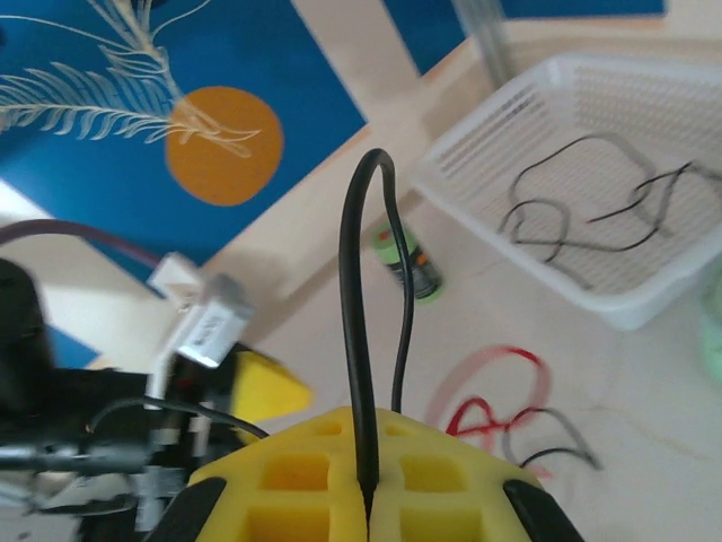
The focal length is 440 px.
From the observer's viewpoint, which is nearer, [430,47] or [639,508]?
[639,508]

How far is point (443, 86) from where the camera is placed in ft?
2.319

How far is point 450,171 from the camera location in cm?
59.1

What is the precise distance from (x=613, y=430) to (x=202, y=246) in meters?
0.558

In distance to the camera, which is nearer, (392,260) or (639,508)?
(639,508)

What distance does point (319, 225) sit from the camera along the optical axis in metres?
0.725

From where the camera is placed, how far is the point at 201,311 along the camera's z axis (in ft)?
0.748

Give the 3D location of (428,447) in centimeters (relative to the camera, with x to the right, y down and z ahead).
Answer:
(1.1, 2.9, 7.3)

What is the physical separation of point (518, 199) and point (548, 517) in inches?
22.29

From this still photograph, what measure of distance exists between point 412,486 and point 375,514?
0.053 feet

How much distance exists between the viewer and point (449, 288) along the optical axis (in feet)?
1.820

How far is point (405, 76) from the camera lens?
672 millimetres

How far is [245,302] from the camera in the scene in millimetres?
243

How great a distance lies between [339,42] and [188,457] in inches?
22.26

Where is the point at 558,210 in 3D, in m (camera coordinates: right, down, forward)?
(0.240, -0.072, 0.529)

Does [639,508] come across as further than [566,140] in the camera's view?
No

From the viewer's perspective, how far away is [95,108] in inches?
20.84
